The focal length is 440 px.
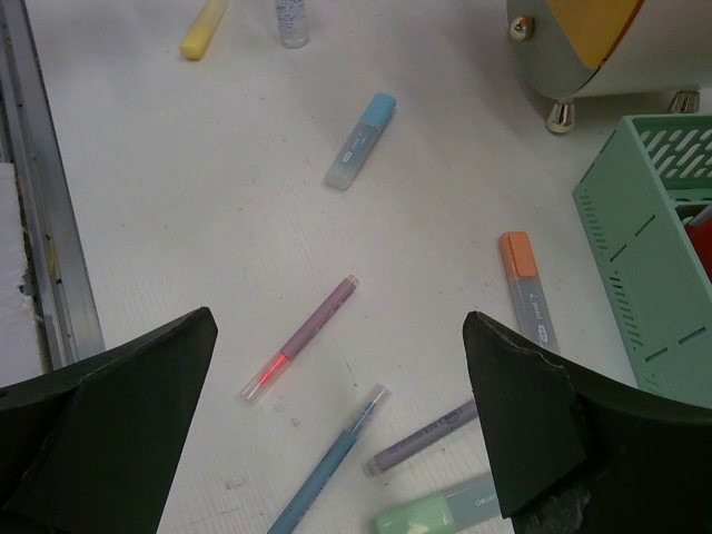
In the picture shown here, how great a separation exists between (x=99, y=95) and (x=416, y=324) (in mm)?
414

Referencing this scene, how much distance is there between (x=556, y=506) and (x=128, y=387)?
0.092 m

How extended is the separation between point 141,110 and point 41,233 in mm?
157

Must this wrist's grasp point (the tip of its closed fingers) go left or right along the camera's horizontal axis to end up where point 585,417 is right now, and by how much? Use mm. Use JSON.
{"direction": "right", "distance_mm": 45}

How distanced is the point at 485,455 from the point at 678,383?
128 mm

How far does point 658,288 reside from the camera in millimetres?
284

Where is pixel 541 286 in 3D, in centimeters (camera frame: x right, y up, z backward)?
(14.2, -1.0, -33.4)

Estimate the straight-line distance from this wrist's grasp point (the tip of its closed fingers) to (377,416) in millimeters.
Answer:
169

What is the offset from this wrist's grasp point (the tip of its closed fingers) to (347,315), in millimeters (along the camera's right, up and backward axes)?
(0, -15, -184)

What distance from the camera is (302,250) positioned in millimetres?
362

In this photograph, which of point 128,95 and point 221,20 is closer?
point 128,95

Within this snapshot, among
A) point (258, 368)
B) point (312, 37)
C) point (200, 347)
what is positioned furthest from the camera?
point (312, 37)

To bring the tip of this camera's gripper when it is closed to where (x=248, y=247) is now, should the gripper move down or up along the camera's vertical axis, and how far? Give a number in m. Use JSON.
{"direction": "up", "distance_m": 0.038}

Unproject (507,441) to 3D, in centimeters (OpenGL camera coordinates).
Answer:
(3.9, -4.3, -11.0)

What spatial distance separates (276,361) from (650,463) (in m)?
0.274

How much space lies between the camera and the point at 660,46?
322mm

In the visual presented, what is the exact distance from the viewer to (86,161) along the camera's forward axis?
0.413 meters

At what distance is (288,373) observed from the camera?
0.312 metres

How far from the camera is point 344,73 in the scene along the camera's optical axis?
472 millimetres

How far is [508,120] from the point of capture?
1.430 feet

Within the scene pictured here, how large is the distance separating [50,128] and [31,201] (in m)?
0.099

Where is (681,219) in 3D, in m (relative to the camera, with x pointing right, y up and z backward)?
(0.215, 0.036, -0.285)

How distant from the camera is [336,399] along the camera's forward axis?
0.992 feet

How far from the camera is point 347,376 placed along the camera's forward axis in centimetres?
31.1

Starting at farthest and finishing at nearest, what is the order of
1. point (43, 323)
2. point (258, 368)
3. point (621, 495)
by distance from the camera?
point (43, 323)
point (258, 368)
point (621, 495)

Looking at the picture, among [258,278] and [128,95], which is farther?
[128,95]

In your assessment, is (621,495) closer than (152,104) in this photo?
Yes
